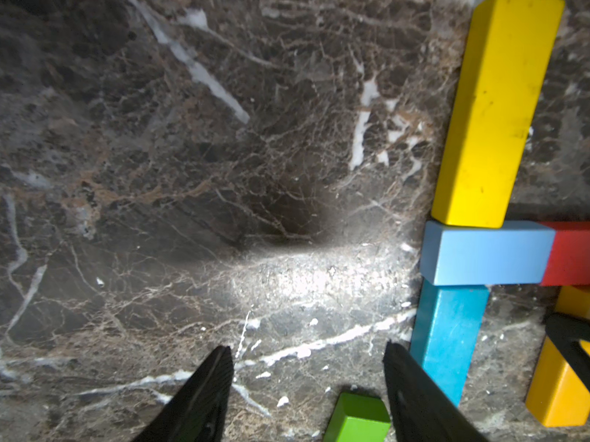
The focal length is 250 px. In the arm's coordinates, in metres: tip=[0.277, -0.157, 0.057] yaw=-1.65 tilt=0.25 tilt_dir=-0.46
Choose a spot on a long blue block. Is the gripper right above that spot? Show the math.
Long blue block: at (447, 345)
Where the gripper would land: (297, 292)
Offset right in the image ≈ 0.081 m
Offset up in the image ≈ -0.026 m
Image right, in the arm's axes = (cos(yaw), sin(yaw)) = (cos(-1.65), sin(-1.65)) = (-0.079, -0.997)
Image up, in the arm's axes = (-sin(yaw), cos(yaw)) = (0.997, -0.079)
Move = offset right × image right + offset up × image up = 0.081 × (-0.079, -0.997) + (-0.026) × (0.997, -0.079) = (-0.032, -0.079) m
New position = tip + move = (0.277, -0.157) + (-0.032, -0.079) = (0.245, -0.236) m
Length of the move = √((-0.032)² + (-0.079)²) = 0.085 m
Lined up (within 0.02 m)? 0.085 ≥ 0.02, so no
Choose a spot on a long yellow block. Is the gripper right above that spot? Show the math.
Long yellow block: at (492, 115)
Where the gripper would land: (297, 292)
Offset right in the image ≈ 0.083 m
Offset up in the image ≈ 0.086 m
Image right, in the arm's axes = (cos(yaw), sin(yaw)) = (cos(-1.65), sin(-1.65)) = (-0.079, -0.997)
Image up, in the arm's axes = (-sin(yaw), cos(yaw)) = (0.997, -0.079)
Move = offset right × image right + offset up × image up = 0.083 × (-0.079, -0.997) + 0.086 × (0.997, -0.079) = (0.079, -0.090) m
New position = tip + move = (0.277, -0.157) + (0.079, -0.090) = (0.356, -0.247) m
Length of the move = √(0.079² + (-0.090)²) = 0.120 m
Lined up (within 0.02 m)? 0.120 ≥ 0.02, so no
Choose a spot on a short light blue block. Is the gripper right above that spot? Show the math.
Short light blue block: at (485, 254)
Where the gripper would land: (297, 292)
Offset right in the image ≈ 0.092 m
Offset up in the image ≈ 0.024 m
Image right, in the arm's axes = (cos(yaw), sin(yaw)) = (cos(-1.65), sin(-1.65)) = (-0.079, -0.997)
Image up, in the arm's axes = (-sin(yaw), cos(yaw)) = (0.997, -0.079)
Move = offset right × image right + offset up × image up = 0.092 × (-0.079, -0.997) + 0.024 × (0.997, -0.079) = (0.017, -0.094) m
New position = tip + move = (0.277, -0.157) + (0.017, -0.094) = (0.294, -0.251) m
Length of the move = √(0.017² + (-0.094)²) = 0.096 m
Lined up (within 0.02 m)? 0.096 ≥ 0.02, so no
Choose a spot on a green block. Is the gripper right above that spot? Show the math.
Green block: at (358, 418)
Where the gripper would land: (297, 292)
Offset right in the image ≈ 0.035 m
Offset up in the image ≈ -0.071 m
Image right, in the arm's axes = (cos(yaw), sin(yaw)) = (cos(-1.65), sin(-1.65)) = (-0.079, -0.997)
Image up, in the arm's axes = (-sin(yaw), cos(yaw)) = (0.997, -0.079)
Move = offset right × image right + offset up × image up = 0.035 × (-0.079, -0.997) + (-0.071) × (0.997, -0.079) = (-0.074, -0.029) m
New position = tip + move = (0.277, -0.157) + (-0.074, -0.029) = (0.203, -0.186) m
Length of the move = √((-0.074)² + (-0.029)²) = 0.079 m
Lined up (within 0.02 m)? 0.079 ≥ 0.02, so no
